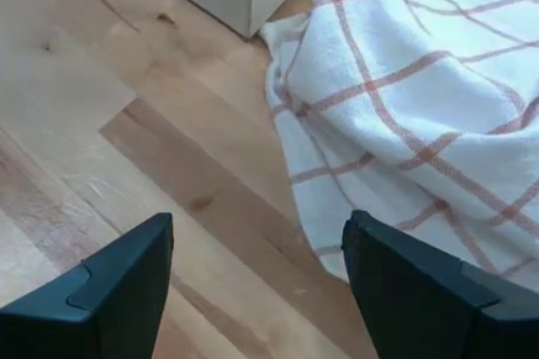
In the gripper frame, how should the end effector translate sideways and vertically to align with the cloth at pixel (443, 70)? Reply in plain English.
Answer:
To center the cloth at pixel (443, 70) on the tool axis, the gripper moves 11.4 cm to the right and 2.5 cm up.
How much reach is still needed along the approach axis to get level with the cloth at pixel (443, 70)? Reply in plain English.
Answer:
Along the tool axis, the cloth at pixel (443, 70) sits beyond the tool tip by 13.4 cm.
